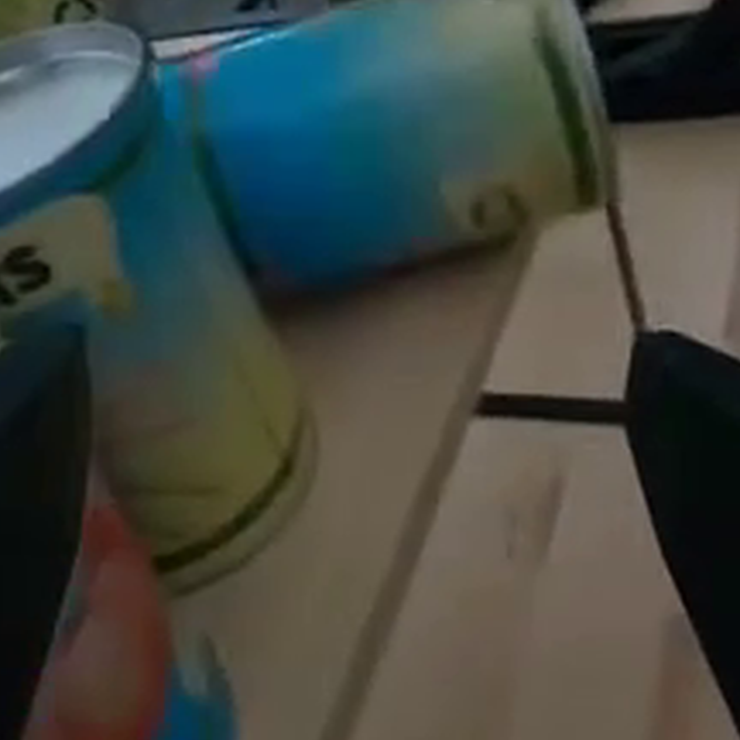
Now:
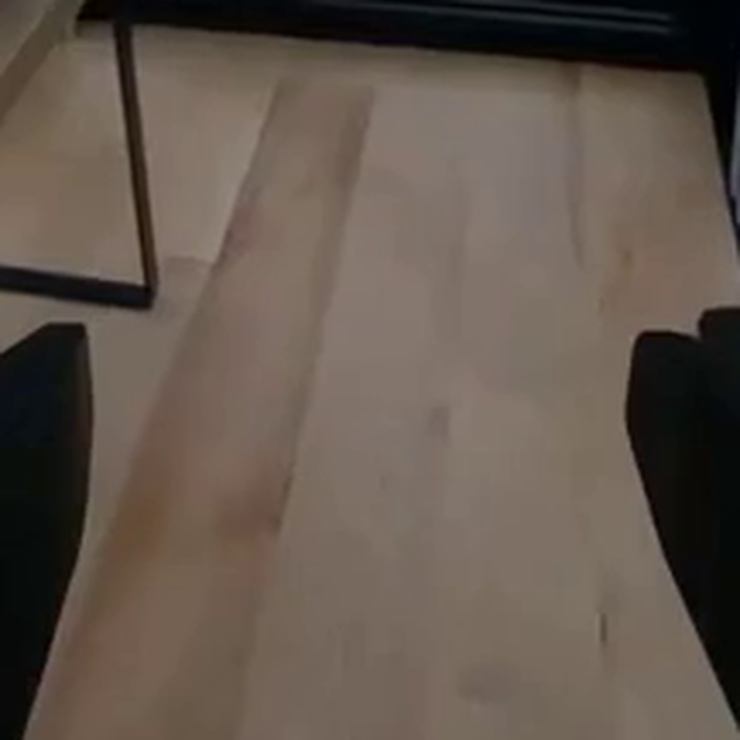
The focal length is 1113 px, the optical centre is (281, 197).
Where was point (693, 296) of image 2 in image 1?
out of view
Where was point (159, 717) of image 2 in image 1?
out of view
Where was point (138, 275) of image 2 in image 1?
hidden
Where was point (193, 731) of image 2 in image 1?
out of view
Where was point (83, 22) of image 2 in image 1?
hidden
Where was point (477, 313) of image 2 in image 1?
out of view
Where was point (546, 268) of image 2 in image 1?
out of view
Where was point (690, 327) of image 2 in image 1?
out of view
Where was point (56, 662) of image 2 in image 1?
out of view
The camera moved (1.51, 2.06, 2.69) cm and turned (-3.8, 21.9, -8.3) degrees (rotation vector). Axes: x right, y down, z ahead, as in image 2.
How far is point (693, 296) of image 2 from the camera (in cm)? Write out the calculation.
Match in image 1: out of view, so can't triangulate
Depth by eye ≈ 41.1 cm
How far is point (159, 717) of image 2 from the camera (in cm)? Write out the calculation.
Match in image 1: out of view, so can't triangulate
Depth by eye ≈ 28.9 cm
